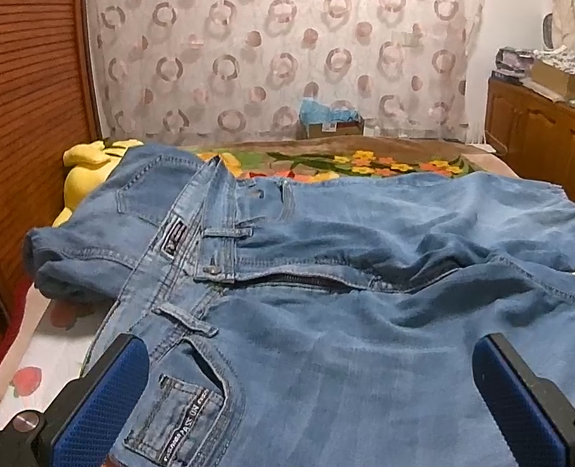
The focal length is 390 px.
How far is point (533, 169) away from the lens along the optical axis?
5.179ft

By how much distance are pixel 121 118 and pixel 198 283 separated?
193.7 cm

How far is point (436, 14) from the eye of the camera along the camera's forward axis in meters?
1.70

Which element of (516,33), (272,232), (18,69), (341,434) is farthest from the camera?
(516,33)

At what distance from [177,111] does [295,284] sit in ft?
6.04

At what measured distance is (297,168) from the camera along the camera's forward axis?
120.4cm

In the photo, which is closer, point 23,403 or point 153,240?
point 23,403

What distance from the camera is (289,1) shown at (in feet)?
5.56

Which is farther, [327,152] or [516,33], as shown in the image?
[516,33]

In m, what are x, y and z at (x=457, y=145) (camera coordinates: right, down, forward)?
(0.681, -0.357, 1.452)

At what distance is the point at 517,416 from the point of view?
75mm

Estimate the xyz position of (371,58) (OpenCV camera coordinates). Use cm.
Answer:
(42.0, -89.4, 183.5)

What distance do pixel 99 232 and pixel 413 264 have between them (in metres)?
0.28

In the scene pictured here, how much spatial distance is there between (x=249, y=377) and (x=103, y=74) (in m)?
2.08

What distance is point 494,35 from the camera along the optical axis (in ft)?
5.69

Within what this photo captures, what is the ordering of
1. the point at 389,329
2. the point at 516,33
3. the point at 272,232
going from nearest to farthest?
the point at 389,329 < the point at 272,232 < the point at 516,33

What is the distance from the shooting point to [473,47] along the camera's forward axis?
5.835 feet

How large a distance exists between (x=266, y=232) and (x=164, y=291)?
0.413 feet

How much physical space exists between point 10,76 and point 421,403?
38.09 inches

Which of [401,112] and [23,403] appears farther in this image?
[401,112]

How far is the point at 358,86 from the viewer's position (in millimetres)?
1904

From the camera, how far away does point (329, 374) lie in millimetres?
250

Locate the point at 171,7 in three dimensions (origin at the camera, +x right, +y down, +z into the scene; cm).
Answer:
(-59.7, -113.0, 168.1)
